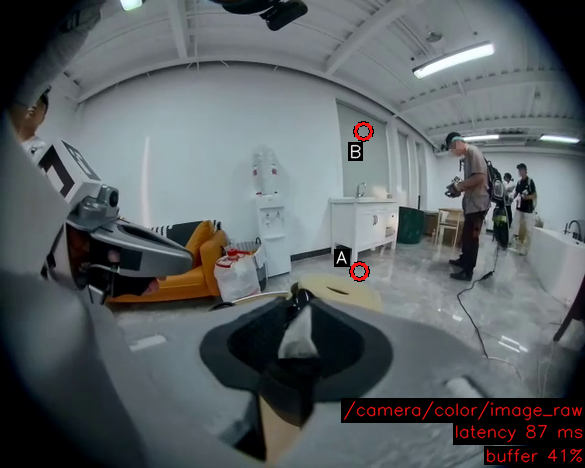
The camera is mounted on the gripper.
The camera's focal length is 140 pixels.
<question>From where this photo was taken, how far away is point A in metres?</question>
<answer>roughly 1.46 m</answer>
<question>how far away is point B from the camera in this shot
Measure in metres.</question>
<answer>roughly 2.03 m</answer>
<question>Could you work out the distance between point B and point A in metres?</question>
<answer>roughly 2.38 m</answer>
